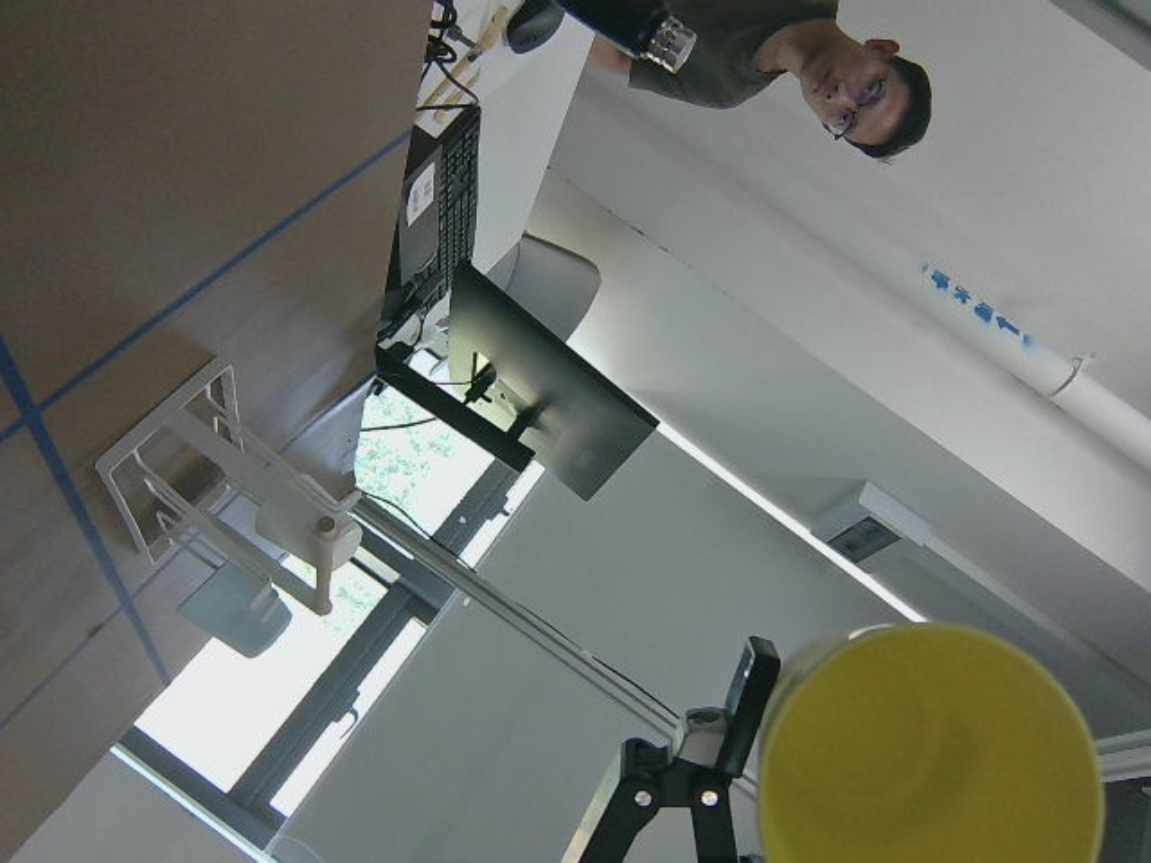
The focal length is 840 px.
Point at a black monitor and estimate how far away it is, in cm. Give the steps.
Pixel: (536, 403)
Opposite edges: (448, 340), (610, 474)
Size in the image = √((610 - 448)² + (474 - 340)²) = 210 px
Actual size ≈ 31.0 cm
Depth = focal length × actual size / size in the image = 840 × 31.0 / 210 = 124.0 cm
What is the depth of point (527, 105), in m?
1.311
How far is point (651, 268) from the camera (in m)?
2.452
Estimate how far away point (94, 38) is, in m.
0.394
